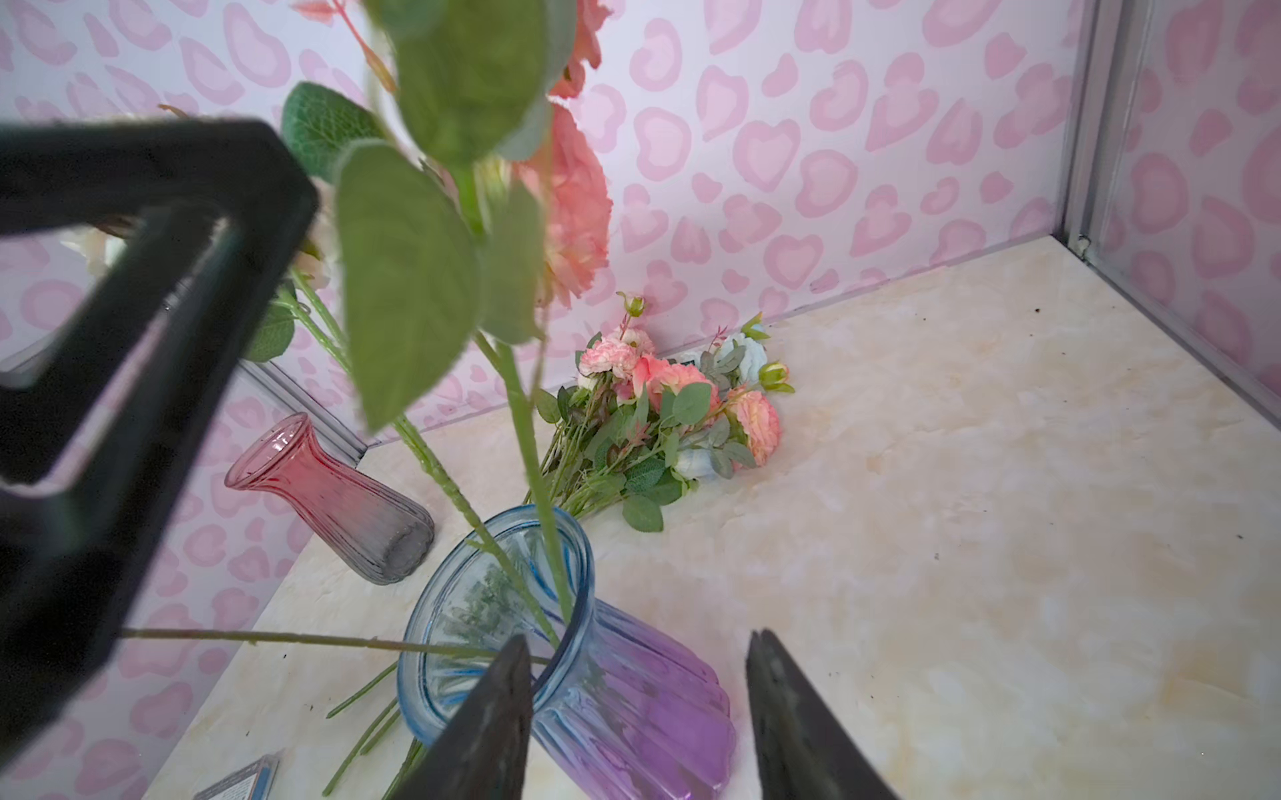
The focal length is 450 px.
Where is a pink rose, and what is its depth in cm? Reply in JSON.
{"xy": [754, 412], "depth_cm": 42.8}
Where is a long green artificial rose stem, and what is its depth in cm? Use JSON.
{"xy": [367, 735], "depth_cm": 44.3}
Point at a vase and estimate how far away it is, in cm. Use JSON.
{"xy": [380, 531], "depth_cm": 55.0}
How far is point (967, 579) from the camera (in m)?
0.318
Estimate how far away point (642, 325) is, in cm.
67.5
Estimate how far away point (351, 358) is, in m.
0.082
